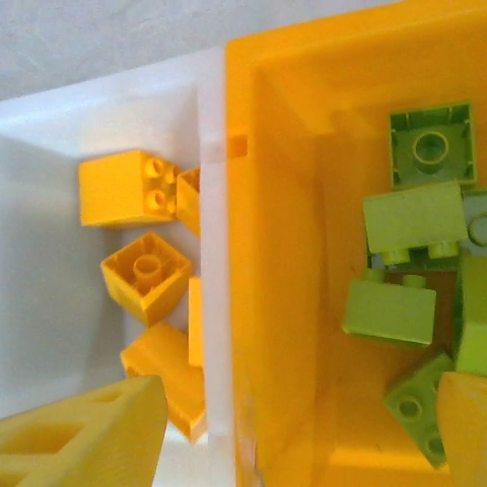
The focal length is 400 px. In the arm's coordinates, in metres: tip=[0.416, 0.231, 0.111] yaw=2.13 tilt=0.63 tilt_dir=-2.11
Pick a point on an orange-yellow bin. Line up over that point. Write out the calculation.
Orange-yellow bin: pixel (278, 203)
Going straight down, the gripper lands at: (362, 342)
Error right in the picture: about -0.017 m
Error up in the picture: about 0.053 m
Picture right, in the arm's axes = (cos(yaw), sin(yaw)) = (cos(2.13), sin(2.13)) = (-0.531, 0.848)
Picture up, in the arm's axes = (-sin(yaw), cos(yaw)) = (-0.848, -0.531)
Move = error right * picture right + error up * picture up = -0.017 * (-0.531, 0.848) + 0.053 * (-0.848, -0.531) = (-0.036, -0.043) m
Goal = tip + move = (0.416, 0.231) + (-0.036, -0.043) = (0.380, 0.188) m
Length of the move = sqrt((-0.036)^2 + (-0.043)^2) = 0.056 m
Lined up before moving (within 0.02 m)? 0.056 >= 0.02, so no
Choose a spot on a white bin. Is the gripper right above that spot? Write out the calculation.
White bin: pixel (35, 152)
Going straight down, the gripper lands at: (362, 342)
Error right in the picture: about -0.137 m
Error up in the picture: about 0.087 m
Picture right, in the arm's axes = (cos(yaw), sin(yaw)) = (cos(2.13), sin(2.13)) = (-0.531, 0.848)
Picture up, in the arm's axes = (-sin(yaw), cos(yaw)) = (-0.848, -0.531)
Move = error right * picture right + error up * picture up = -0.137 * (-0.531, 0.848) + 0.087 * (-0.848, -0.531) = (-0.001, -0.162) m
Goal = tip + move = (0.416, 0.231) + (-0.001, -0.162) = (0.415, 0.069) m
Length of the move = sqrt((-0.001)^2 + (-0.162)^2) = 0.162 m
Lined up (within 0.02 m)? 0.162 >= 0.02, so no
